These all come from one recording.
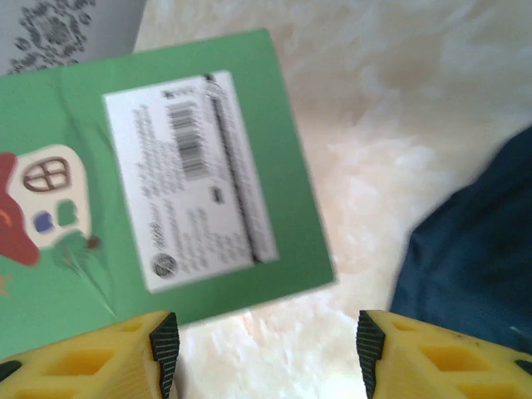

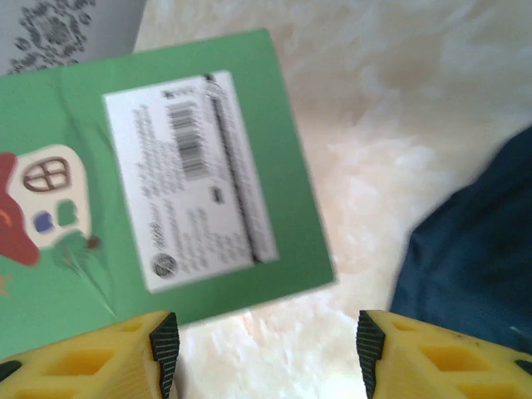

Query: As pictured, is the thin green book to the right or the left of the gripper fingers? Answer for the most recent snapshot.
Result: left
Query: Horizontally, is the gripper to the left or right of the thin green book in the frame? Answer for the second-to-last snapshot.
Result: right
